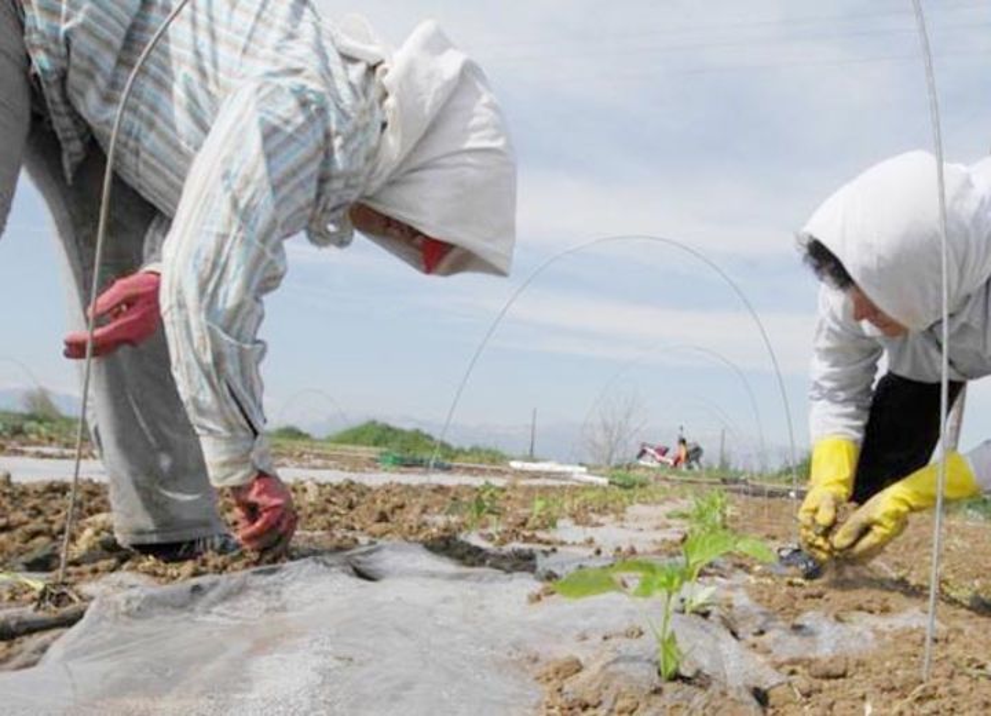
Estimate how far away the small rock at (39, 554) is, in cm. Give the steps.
Opposite edges: (13, 560), (57, 560)
Physical span ~ 9.2 cm
Apparent span = 57 - 13 = 44 px
Focal length ~ 1120 px
Depth = focal length * physical span / apparent span = 1120 * 9.2 / 44 = 234.2 cm
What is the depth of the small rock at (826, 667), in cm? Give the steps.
Opposite edges: (808, 669), (848, 669)
Physical span ~ 6.6 cm
Apparent span = 848 - 808 = 40 px
Depth = focal length * physical span / apparent span = 1120 * 6.6 / 40 = 184.8 cm
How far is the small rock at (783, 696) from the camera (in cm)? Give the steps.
Opposite edges: (768, 697), (803, 697)
Physical span ~ 5.3 cm
Apparent span = 803 - 768 = 35 px
Depth = focal length * physical span / apparent span = 1120 * 5.3 / 35 = 169.6 cm
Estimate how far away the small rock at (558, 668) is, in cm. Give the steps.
Opposite edges: (538, 678), (581, 660)
Physical span ~ 7.0 cm
Apparent span = sqrt((581 - 538)**2 + (678 - 660)**2) = 47 px
Depth = focal length * physical span / apparent span = 1120 * 7.0 / 47 = 166.8 cm
